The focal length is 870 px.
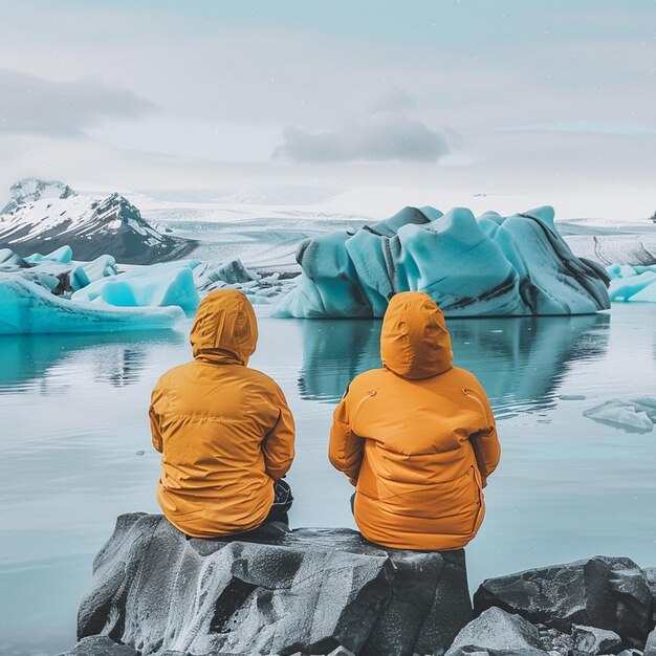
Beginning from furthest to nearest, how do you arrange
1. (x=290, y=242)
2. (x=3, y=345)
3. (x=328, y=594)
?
1. (x=290, y=242)
2. (x=3, y=345)
3. (x=328, y=594)

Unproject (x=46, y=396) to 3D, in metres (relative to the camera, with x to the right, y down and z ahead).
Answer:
(-1.84, 0.45, 5.71)

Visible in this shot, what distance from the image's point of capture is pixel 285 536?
215 centimetres

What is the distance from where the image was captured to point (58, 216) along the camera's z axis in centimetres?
6544

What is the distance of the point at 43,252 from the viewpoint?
6175 centimetres

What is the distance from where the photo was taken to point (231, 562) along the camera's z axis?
193cm

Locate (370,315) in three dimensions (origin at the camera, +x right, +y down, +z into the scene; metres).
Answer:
(0.71, -0.20, 14.70)

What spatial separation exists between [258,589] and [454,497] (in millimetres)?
486

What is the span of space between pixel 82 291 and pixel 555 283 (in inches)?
337

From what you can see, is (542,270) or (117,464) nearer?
(117,464)

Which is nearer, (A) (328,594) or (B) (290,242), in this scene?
(A) (328,594)

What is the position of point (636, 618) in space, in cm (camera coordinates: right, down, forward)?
(69, 65, 196)

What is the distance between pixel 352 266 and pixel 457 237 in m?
1.82

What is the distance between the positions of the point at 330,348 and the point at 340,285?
5.38 m

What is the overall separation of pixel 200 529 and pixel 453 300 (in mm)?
12043

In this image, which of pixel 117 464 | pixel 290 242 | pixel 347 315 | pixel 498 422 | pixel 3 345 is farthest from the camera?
pixel 290 242

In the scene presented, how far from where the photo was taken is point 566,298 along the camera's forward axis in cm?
1479

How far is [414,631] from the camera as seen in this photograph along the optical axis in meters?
1.94

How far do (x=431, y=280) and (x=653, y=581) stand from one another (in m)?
11.4

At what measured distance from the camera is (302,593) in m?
1.90

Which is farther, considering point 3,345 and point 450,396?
point 3,345

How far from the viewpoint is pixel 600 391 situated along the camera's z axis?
18.9 ft

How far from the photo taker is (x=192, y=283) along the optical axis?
16984 mm
